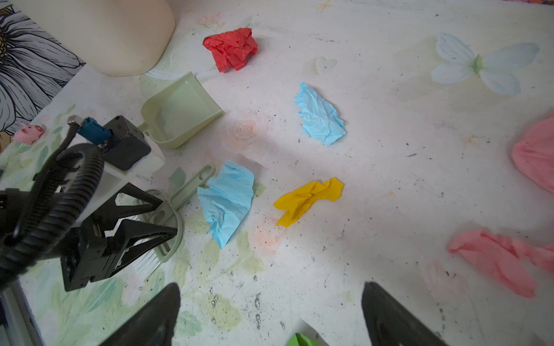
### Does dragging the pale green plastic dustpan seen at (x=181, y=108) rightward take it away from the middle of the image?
no

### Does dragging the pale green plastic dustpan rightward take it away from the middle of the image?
no

